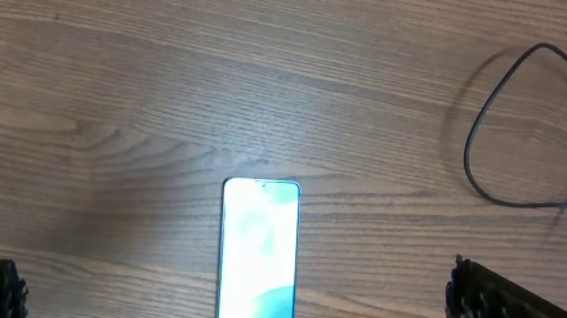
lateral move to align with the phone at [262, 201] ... right 3.7 cm
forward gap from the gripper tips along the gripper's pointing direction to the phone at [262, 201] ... 26.5 cm
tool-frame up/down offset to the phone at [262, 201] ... down 16.1 cm
